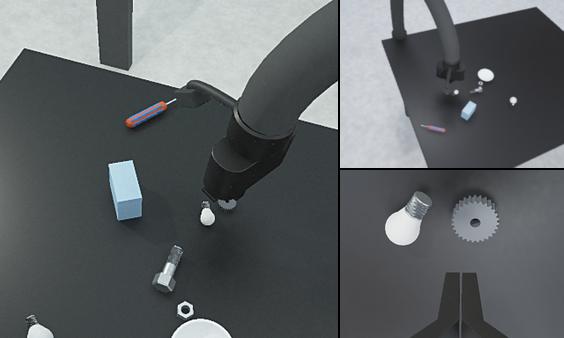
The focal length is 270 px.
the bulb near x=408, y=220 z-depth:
152 mm
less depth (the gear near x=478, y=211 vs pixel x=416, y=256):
the gear near x=478, y=211
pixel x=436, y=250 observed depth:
186 mm
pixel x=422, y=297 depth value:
216 mm
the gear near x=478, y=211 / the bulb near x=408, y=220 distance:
41 mm
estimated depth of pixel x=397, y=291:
213 mm
